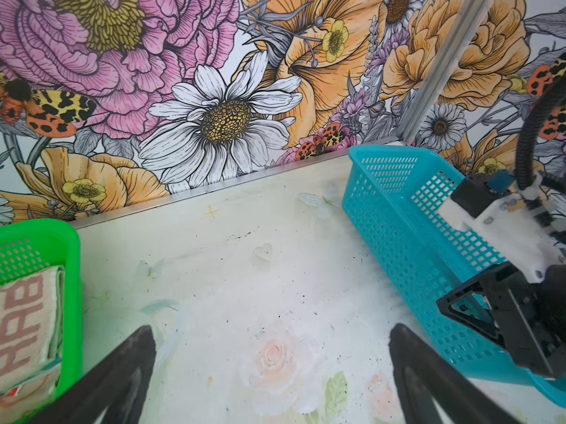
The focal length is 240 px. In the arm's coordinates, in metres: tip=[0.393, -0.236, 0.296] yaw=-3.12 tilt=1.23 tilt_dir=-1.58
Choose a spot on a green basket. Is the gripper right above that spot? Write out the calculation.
Green basket: pixel (16, 235)
Going straight down, the gripper lands at: (253, 413)
Gap right in the picture: about -0.331 m
Gap up in the picture: about 0.168 m
Picture right, in the arm's axes = (cos(yaw), sin(yaw)) = (cos(-3.12), sin(-3.12)) = (-1.000, -0.022)
Picture up, in the arm's axes = (-sin(yaw), cos(yaw)) = (0.022, -1.000)
Move = gap right * picture right + gap up * picture up = -0.331 * (-1.000, -0.022) + 0.168 * (0.022, -1.000) = (0.335, -0.161) m
Goal = tip + move = (0.393, -0.236) + (0.335, -0.161) = (0.728, -0.397) m
Distance to move = sqrt(0.335^2 + (-0.161)^2) = 0.372 m
Lined up (within 0.02 m)? 0.372 >= 0.02, so no
